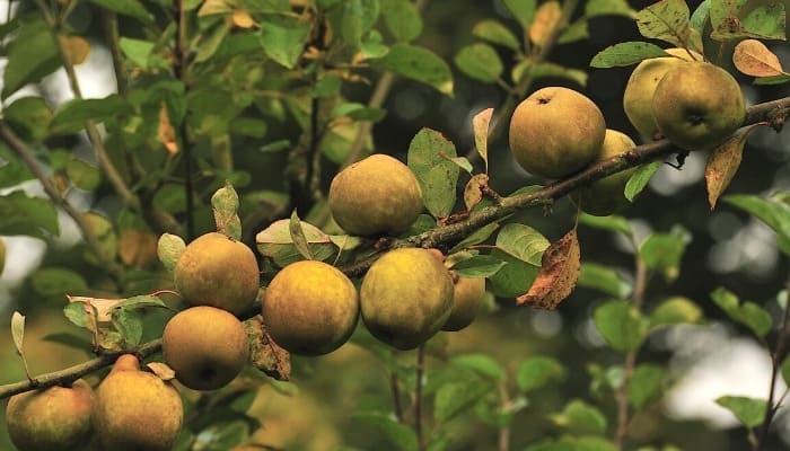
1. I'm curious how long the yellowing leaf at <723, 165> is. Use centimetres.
5.4 centimeters
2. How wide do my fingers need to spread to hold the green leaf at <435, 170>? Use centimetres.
2.8 centimeters
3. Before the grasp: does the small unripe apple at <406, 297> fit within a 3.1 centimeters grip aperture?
No
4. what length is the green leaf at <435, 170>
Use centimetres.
5.7 centimeters
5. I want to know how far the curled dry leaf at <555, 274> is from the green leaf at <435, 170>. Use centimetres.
10.2 centimeters
